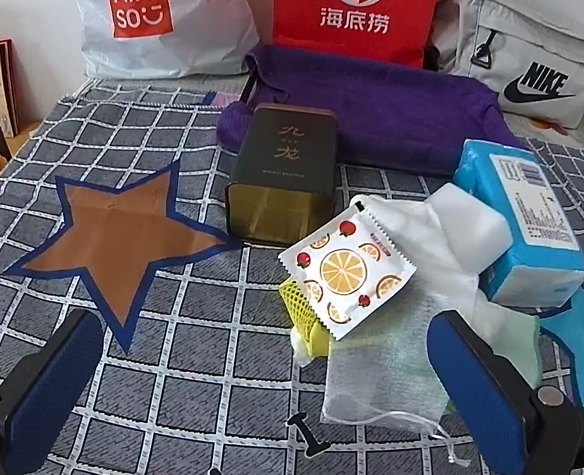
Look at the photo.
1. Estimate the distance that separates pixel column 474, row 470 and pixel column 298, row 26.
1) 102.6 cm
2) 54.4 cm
2)
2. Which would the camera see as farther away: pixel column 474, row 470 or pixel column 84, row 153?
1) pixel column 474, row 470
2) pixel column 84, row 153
2)
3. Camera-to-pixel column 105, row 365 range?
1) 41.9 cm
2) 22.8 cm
2)
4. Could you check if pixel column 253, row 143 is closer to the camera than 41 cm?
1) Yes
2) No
1)
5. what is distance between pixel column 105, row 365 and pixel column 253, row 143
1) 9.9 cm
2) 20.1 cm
2)
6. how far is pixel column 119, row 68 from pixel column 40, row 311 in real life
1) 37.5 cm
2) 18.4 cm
1)
